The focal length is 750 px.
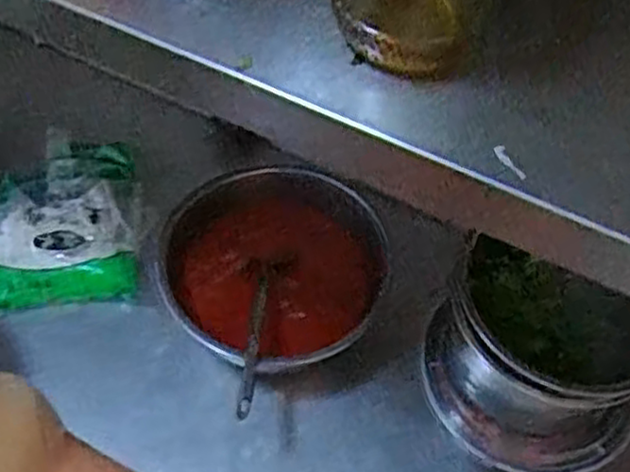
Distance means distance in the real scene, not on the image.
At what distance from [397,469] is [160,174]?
366mm

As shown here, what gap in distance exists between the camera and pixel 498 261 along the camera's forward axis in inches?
20.85

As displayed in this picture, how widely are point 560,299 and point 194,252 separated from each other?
32.4 cm

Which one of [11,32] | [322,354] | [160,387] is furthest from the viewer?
[11,32]

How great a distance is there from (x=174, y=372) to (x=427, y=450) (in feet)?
0.745

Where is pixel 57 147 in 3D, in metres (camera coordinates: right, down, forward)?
(-0.250, -0.086, 0.735)

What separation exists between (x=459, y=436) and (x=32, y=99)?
0.601 m

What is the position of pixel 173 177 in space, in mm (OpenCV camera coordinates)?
(-141, -58, 752)

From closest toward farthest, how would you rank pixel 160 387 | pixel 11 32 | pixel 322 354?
pixel 322 354 → pixel 160 387 → pixel 11 32

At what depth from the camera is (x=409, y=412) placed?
0.630 metres

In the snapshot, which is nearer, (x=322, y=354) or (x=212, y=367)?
(x=322, y=354)

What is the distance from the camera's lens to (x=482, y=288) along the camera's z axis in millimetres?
539

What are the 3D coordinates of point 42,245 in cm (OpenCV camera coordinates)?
(-24.8, 0.9, 69.2)

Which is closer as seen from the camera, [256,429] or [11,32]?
[256,429]

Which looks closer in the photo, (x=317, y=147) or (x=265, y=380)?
(x=265, y=380)

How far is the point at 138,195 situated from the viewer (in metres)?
0.739

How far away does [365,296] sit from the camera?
663 millimetres

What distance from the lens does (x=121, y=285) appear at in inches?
27.29

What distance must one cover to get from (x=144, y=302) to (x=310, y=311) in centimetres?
15.3

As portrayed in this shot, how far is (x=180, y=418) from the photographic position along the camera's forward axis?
632 mm

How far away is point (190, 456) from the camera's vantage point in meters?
0.617

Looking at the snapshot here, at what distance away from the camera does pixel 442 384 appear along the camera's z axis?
56.8cm

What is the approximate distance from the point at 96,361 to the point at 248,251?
0.163m
